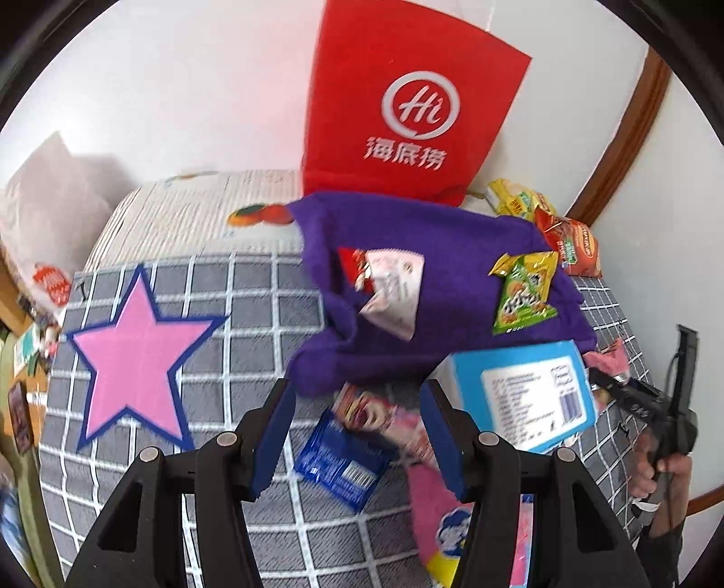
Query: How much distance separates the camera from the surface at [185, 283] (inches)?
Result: 9.0
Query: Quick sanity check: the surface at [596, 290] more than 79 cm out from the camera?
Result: No
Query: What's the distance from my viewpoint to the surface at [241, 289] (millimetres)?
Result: 240
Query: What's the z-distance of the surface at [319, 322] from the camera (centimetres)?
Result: 24.0
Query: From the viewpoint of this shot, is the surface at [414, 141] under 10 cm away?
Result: No
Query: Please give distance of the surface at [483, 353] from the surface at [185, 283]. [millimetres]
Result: 265
